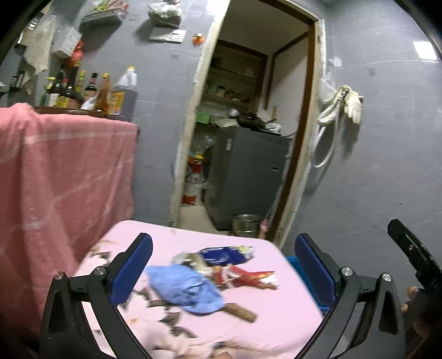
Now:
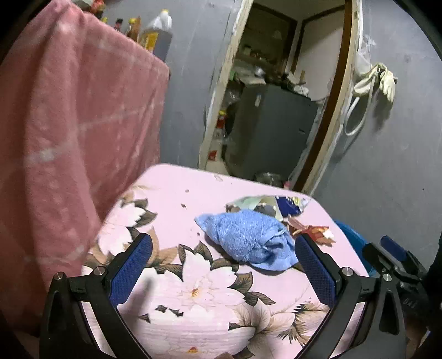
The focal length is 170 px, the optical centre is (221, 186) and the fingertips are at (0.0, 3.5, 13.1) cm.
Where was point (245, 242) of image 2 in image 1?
[169, 289]
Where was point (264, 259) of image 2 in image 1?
[189, 303]
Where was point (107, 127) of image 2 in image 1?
[77, 195]
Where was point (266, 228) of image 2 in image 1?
[185, 280]
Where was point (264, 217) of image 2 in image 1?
[187, 271]
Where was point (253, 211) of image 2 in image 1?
[181, 266]
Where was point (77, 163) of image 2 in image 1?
[55, 227]
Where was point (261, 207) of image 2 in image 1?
[188, 262]
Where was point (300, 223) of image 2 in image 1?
[242, 270]
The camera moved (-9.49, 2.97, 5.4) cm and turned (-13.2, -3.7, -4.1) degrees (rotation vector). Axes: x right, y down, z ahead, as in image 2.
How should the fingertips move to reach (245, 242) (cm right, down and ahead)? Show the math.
Match in image 1: (169, 289)
Lens distortion: too large to triangulate
Estimated depth ≈ 17.9 cm
Right of the camera ≈ 2.7 cm
Down from the camera ≈ 6.2 cm
From the fingertips = (right, down, depth) - fingertips = (2.7, 6.2, 17.9) - (0.0, 3.5, 13.1) = (2.7, 2.7, 4.8) cm
Between the fingers? no
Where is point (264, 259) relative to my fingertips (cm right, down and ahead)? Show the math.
Match in image 1: (189, 303)
Lens distortion: too large to triangulate
Estimated depth ≈ 18.6 cm
Right of the camera ≈ 5.2 cm
Down from the camera ≈ 8.8 cm
From the fingertips = (right, down, depth) - fingertips = (5.2, 8.8, 18.6) - (0.0, 3.5, 13.1) = (5.2, 5.3, 5.5) cm
Between the fingers? no
